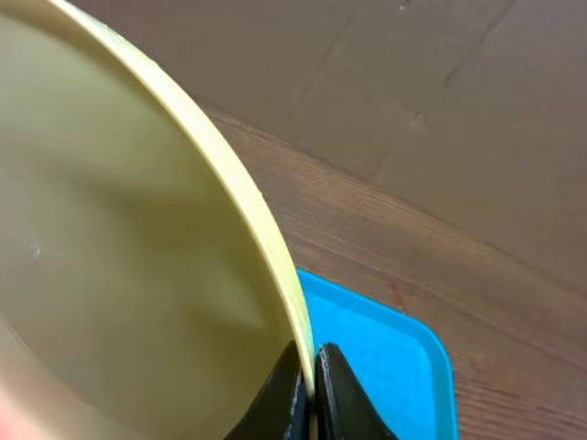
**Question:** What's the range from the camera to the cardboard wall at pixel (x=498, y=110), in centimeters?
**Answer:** 47.8 cm

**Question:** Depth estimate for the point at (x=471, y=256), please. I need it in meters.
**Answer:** 0.594 m

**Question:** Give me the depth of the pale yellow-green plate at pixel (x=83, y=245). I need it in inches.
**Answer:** 4.9 in

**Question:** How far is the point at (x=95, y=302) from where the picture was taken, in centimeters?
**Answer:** 12.8 cm

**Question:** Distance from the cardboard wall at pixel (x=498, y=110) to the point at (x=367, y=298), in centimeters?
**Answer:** 28.5 cm

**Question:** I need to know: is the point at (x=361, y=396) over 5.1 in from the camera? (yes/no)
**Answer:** no

